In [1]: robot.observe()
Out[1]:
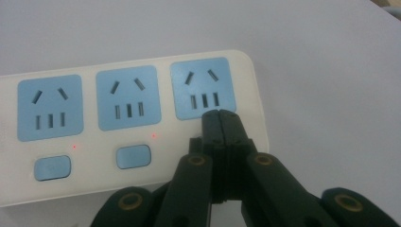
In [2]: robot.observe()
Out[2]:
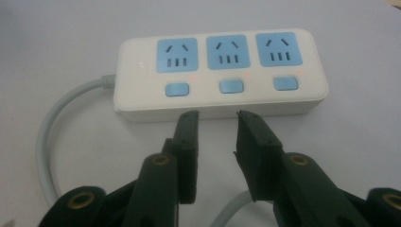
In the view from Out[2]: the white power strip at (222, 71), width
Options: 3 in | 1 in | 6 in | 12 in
3 in
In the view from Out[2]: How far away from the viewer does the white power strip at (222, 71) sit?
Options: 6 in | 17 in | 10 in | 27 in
6 in
